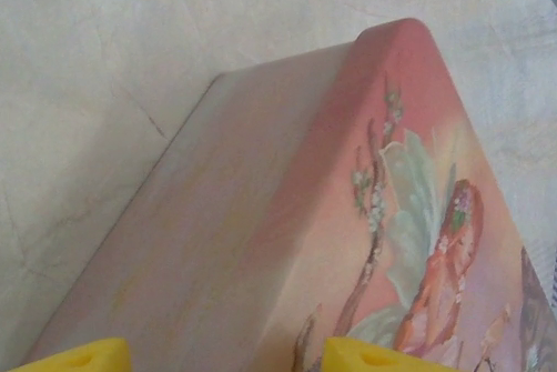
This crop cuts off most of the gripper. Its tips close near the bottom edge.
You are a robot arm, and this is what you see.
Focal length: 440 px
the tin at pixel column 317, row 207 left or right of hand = Right
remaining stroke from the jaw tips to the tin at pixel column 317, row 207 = 0.019 m
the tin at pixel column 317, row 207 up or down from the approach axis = Up
